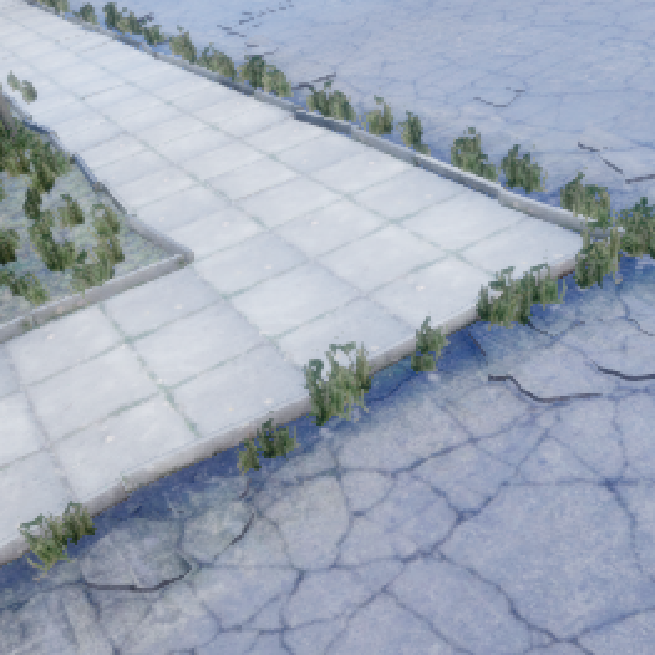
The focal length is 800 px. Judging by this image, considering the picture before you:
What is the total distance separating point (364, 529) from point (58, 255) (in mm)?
5476

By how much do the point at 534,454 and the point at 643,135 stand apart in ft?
17.5

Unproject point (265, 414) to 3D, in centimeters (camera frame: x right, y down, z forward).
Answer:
(-46, 66, 588)

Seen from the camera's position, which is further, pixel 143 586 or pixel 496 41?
pixel 496 41

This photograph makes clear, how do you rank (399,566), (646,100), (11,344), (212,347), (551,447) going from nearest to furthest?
(399,566) < (551,447) < (212,347) < (11,344) < (646,100)

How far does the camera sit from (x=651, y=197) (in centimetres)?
780

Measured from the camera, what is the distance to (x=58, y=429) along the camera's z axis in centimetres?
648

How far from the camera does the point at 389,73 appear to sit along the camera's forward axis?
42.0 feet

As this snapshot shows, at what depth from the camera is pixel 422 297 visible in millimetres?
7091

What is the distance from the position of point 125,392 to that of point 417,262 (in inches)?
116

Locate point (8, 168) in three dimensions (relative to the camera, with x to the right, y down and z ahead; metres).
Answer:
(-4.86, -2.39, 12.40)

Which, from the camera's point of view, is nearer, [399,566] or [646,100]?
[399,566]

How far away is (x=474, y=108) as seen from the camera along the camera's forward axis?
35.4 feet

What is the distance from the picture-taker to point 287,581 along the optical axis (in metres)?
4.71

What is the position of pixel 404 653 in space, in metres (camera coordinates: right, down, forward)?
(0.41, 1.75, 4.15)

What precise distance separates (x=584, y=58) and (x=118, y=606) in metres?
10.1

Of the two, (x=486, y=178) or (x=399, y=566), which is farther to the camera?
(x=486, y=178)

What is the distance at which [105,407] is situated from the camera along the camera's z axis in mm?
6615

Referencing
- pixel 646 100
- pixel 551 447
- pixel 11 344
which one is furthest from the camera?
pixel 646 100

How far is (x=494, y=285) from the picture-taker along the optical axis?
20.5ft

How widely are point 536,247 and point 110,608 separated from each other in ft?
16.0

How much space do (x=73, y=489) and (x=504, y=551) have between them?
3.15 m

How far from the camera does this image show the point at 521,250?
7.44 meters
